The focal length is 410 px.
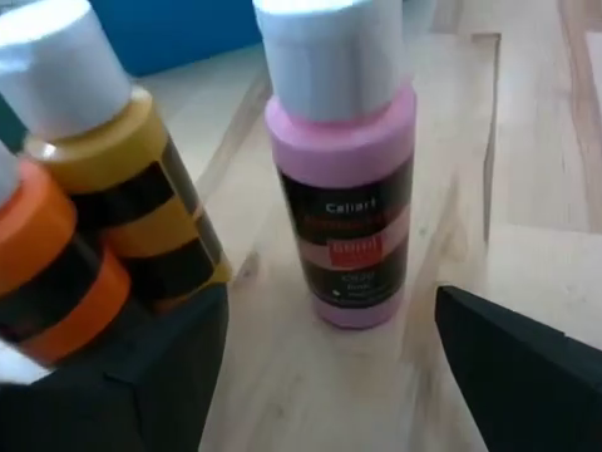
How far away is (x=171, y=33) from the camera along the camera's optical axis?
268mm

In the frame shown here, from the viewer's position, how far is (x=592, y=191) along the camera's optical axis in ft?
0.513

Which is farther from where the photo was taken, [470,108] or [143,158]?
[470,108]

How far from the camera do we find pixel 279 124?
3.37 inches

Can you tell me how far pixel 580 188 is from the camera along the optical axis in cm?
15.8

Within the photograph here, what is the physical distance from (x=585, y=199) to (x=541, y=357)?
0.114 metres

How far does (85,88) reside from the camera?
8.7 cm

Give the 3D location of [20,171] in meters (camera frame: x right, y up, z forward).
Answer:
(-0.060, 0.012, 0.085)

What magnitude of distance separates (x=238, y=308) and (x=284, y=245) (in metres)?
0.031

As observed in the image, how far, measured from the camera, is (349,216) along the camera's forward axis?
9.3 cm

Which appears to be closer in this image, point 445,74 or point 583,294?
point 583,294

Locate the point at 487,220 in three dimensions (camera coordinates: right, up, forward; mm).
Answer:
(71, 2, 155)

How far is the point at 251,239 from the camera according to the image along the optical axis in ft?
0.549

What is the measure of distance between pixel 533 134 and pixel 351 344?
0.423 ft

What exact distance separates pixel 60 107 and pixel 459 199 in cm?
14.0

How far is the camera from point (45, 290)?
0.089 metres

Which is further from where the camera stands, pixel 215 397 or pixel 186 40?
pixel 186 40

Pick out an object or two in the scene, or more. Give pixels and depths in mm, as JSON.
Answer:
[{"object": "ochre bottle", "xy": [123, 177], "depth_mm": 100}, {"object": "orange bottle", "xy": [5, 239], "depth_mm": 79}]
